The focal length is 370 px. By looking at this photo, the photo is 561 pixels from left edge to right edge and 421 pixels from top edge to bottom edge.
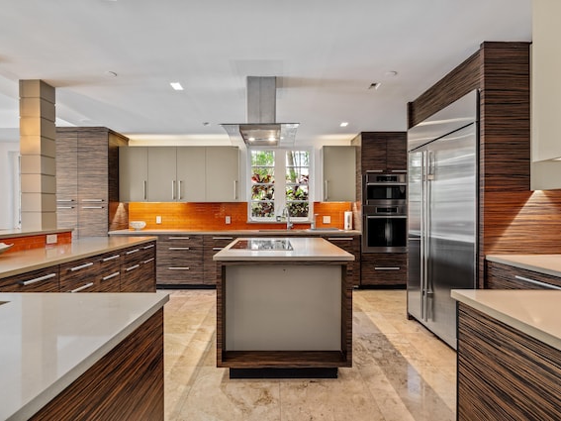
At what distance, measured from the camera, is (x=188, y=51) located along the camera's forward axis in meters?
2.82

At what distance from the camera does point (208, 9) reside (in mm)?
2259

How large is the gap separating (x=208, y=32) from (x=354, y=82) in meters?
1.58

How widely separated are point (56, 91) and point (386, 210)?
4.50 m

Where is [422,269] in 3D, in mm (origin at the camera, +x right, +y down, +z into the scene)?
(1414, 590, 3649)

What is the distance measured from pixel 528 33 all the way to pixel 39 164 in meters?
4.28

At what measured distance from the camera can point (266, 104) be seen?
339cm

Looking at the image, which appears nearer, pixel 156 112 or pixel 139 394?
pixel 139 394

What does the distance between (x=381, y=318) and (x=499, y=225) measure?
70.6 inches

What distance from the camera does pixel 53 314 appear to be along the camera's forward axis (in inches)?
44.1

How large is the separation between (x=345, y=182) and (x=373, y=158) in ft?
1.88

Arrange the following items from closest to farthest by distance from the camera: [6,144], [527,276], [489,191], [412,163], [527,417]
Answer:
[527,417]
[527,276]
[489,191]
[412,163]
[6,144]

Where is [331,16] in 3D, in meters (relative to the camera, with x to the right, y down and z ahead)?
(0.33, -1.24, 2.35)

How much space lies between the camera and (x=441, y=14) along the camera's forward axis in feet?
7.63

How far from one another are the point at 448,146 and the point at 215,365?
2677 millimetres

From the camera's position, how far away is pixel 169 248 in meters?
5.55

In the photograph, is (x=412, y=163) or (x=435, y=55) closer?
(x=435, y=55)

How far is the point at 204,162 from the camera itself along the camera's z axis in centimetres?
586

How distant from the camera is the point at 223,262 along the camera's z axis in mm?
2580

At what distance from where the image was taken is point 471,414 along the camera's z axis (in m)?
1.43

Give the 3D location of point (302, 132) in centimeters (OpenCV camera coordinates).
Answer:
(34, -121, 567)

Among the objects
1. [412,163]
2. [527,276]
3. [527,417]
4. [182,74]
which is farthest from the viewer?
[412,163]

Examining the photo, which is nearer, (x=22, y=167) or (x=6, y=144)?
(x=22, y=167)
